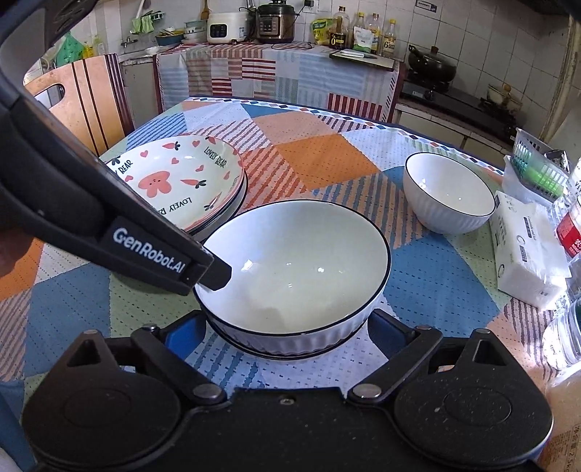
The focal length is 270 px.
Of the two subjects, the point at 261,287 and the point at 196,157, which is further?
the point at 196,157

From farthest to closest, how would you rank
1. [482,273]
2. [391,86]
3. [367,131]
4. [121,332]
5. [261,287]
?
[391,86] > [367,131] > [482,273] > [121,332] > [261,287]

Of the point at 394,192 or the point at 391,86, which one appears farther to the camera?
the point at 391,86

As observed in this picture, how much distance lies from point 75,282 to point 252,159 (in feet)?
0.926

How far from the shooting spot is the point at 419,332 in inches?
3.46

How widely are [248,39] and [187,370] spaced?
172.6cm

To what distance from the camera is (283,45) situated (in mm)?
1079

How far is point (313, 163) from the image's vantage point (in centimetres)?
36.4

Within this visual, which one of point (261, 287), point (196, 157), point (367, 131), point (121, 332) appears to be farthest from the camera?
point (367, 131)

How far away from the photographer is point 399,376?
0.203ft

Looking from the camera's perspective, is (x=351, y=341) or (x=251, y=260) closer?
(x=251, y=260)

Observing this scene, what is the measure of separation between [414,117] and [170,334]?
1.258 m

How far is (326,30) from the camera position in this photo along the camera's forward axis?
111.2cm

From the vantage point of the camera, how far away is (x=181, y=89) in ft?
4.205

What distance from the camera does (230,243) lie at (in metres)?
0.154

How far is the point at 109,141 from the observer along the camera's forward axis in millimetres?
545

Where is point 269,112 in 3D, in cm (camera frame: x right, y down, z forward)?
(-3.2, -27.4, 48.1)

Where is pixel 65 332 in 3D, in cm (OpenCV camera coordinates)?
(-21.6, 7.8, 19.2)

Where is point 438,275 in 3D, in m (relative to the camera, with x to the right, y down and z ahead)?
(0.157, 0.024, 0.248)

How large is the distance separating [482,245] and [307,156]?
27.3 cm

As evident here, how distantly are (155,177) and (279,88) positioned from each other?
1091 mm

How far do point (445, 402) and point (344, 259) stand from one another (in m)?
0.103

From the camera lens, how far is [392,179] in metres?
0.348
